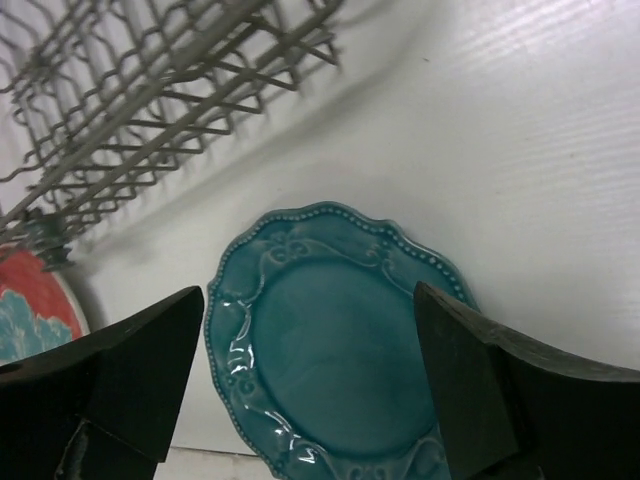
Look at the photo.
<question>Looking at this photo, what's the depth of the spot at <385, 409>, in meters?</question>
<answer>~0.239 meters</answer>
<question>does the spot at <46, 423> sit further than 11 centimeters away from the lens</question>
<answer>no</answer>
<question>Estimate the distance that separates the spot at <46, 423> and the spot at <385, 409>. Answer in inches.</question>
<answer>~8.1 inches</answer>
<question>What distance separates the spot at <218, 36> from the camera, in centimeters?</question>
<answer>~16.0 centimeters</answer>
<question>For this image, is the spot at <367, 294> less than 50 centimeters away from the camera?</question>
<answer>yes</answer>
